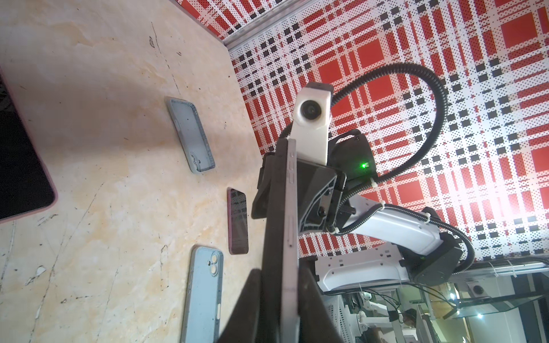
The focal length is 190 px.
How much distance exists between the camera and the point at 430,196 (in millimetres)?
675

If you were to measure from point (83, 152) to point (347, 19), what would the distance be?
0.79 m

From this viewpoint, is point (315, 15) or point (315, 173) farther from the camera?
point (315, 15)

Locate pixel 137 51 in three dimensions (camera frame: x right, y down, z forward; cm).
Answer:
(-25.5, -20.1, 34.8)

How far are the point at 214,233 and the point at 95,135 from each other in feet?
0.82

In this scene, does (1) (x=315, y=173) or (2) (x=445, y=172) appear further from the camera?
(2) (x=445, y=172)

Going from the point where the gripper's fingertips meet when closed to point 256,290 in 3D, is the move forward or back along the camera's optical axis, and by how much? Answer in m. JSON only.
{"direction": "back", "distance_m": 0.017}

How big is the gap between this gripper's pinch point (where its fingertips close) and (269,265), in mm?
10

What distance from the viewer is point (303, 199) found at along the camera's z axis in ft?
0.54

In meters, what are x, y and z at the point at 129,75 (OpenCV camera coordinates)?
(-0.248, -0.146, 0.319)

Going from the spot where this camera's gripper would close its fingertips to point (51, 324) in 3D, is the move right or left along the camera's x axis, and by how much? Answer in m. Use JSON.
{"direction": "left", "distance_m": 0.208}

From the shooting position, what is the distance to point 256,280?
82 millimetres

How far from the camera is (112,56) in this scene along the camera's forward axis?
0.992ft

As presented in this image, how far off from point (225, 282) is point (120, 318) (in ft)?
0.63

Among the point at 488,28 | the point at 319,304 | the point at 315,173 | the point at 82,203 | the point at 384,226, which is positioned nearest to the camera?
the point at 319,304

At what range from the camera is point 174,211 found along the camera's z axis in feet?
1.07

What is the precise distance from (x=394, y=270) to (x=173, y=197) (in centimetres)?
45.8

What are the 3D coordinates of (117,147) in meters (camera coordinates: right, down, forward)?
(-0.227, -0.030, 0.272)

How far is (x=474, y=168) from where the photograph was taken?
627 mm

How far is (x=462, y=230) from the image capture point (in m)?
0.66

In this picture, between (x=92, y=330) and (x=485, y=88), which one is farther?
(x=485, y=88)

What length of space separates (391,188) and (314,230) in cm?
63.8

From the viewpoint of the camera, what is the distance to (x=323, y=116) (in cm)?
19.4

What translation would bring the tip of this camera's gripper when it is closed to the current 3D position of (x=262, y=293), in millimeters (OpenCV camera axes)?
(-6, -3, -14)

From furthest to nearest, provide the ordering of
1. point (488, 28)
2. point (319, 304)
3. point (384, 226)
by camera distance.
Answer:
point (488, 28), point (384, 226), point (319, 304)

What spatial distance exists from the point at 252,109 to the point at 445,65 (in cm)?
67.0

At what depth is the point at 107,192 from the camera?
0.808 feet
